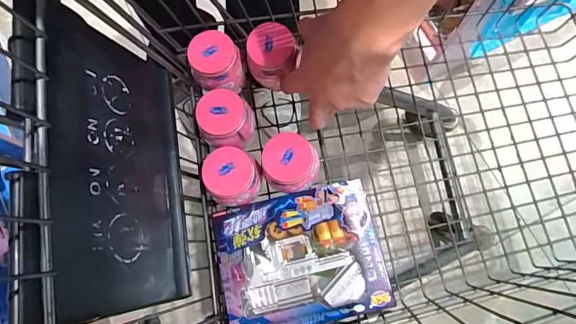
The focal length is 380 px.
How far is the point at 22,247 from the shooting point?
21.2cm

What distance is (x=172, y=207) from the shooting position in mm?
339

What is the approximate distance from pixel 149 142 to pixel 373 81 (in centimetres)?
20.1

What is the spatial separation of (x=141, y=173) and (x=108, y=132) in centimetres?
4.3

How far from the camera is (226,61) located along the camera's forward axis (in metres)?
0.447

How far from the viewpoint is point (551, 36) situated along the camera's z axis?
499 millimetres

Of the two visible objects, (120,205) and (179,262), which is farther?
(179,262)

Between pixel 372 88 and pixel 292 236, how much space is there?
0.188 meters

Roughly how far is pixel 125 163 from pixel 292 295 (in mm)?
221

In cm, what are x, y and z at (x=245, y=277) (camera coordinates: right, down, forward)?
(-4.6, 12.5, 41.4)

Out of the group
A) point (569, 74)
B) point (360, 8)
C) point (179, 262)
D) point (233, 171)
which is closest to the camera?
point (360, 8)

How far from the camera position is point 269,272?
0.417 meters

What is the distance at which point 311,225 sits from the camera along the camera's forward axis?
418 mm

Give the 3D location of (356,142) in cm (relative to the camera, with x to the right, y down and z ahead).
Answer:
(16.0, -4.5, 89.5)

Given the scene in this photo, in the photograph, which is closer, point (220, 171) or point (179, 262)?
point (179, 262)

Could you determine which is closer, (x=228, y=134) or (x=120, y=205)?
(x=120, y=205)

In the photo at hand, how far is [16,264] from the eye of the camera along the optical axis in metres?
0.208

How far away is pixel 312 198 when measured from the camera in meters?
0.426

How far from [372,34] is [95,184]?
223mm

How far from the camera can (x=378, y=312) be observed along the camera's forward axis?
39.8 centimetres

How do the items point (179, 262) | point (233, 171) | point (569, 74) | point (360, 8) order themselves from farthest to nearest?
1. point (569, 74)
2. point (233, 171)
3. point (179, 262)
4. point (360, 8)

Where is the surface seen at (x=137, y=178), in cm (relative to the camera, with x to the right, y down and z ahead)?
(-12.2, 1.3, 31.0)

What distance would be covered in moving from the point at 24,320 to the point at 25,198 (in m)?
0.067
